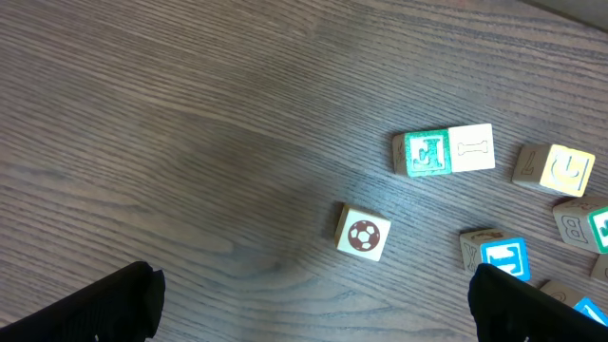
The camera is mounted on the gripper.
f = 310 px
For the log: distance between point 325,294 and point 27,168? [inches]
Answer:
That's roughly 10 inches.
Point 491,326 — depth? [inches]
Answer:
The depth is 3 inches.
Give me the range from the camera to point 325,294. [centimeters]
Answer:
I'd say 24 centimeters.
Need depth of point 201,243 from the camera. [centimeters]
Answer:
I'd estimate 24 centimeters.
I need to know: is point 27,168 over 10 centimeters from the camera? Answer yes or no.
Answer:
yes
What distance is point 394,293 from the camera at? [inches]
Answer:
10 inches, roughly.
